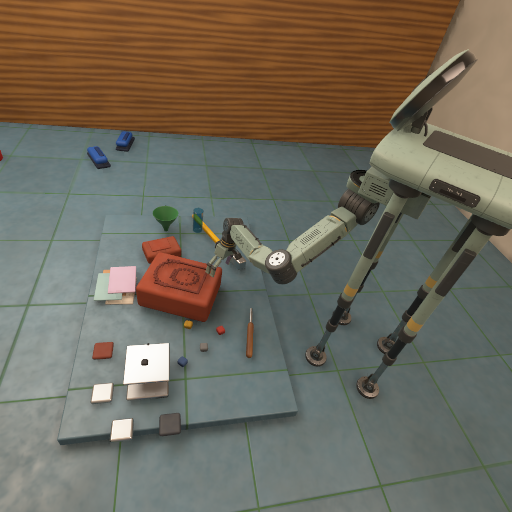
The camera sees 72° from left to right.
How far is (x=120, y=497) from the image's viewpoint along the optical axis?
1105 millimetres

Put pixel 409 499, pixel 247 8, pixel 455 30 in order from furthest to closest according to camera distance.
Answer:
pixel 455 30, pixel 247 8, pixel 409 499

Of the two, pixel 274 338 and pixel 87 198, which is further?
pixel 87 198

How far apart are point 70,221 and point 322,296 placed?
59.13 inches

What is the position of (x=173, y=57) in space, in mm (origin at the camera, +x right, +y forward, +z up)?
(-628, 2650, 1511)

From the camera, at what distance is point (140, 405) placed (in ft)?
4.177

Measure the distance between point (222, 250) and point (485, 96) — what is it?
242.9 cm

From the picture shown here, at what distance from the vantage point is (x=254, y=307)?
1.693 m

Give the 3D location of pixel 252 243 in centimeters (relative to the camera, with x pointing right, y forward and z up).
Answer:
(-1.3, 129.5, 4.6)

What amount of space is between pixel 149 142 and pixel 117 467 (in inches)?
94.72

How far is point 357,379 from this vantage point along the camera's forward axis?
1546 mm

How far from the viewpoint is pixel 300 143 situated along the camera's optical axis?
10.881 ft

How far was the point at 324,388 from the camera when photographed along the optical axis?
1489mm

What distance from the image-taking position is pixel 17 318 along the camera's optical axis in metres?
1.511

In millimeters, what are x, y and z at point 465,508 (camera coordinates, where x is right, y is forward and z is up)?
(742, 1233, -894)

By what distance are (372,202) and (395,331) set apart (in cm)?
72.5

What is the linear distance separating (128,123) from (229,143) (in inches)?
33.82

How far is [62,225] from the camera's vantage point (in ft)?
6.509

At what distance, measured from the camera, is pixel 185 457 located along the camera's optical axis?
1216 millimetres

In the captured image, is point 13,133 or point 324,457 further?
point 13,133

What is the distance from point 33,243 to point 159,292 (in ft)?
2.837

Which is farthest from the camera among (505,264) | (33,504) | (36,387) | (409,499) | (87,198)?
(505,264)
